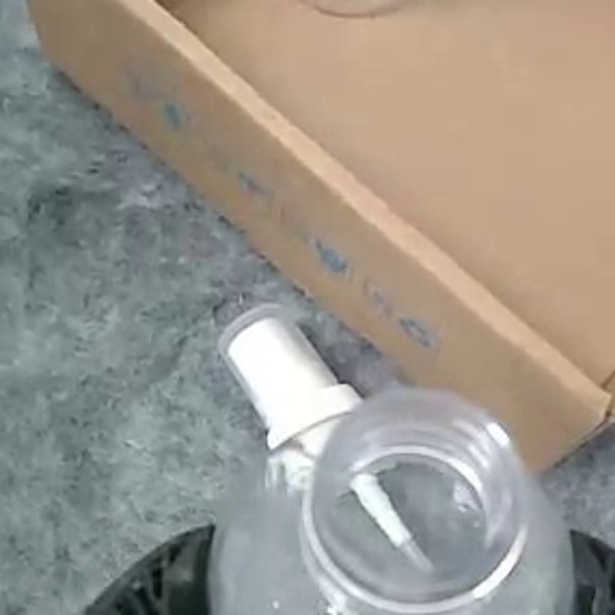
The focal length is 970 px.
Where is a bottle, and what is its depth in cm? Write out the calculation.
Location: (391, 557)
Opposite edges: (213, 611), (571, 600)
Span in pixels = sqrt((571 - 213)**2 + (611 - 600)**2) = 358 px
Physical span ~ 4.3 cm
Depth = focal length * physical span / span in pixels = 970 * 4.3 / 358 = 11.7 cm
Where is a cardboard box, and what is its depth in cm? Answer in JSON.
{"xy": [534, 173], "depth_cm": 24.2}
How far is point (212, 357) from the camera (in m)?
0.22
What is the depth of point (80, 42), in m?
0.20
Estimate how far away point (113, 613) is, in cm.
10.9
